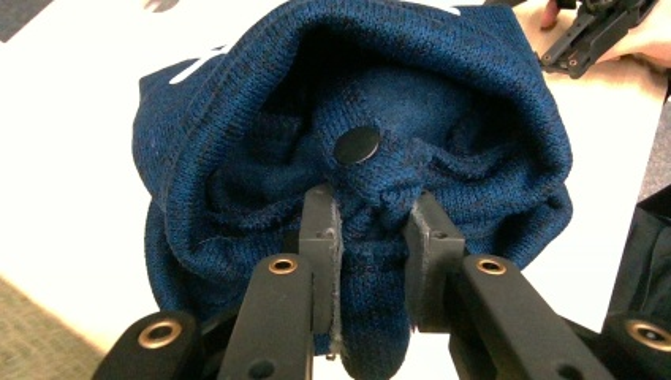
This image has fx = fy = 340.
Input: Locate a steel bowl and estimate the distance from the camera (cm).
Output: no steel bowl visible
Input: I want to know how far the blue knit hat at column 356, row 102 is from the camera. I need it in cm. Digits only.
Output: 9.4
Input: Please give distance of the point at column 272, row 246 from the point at column 26, row 206. I need it in cm. Digits only.
Output: 30.4
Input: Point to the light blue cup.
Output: light blue cup not found
Input: Please give distance of the point at column 18, row 230 from the point at column 366, row 138. I need it in cm. Digits only.
Output: 33.3
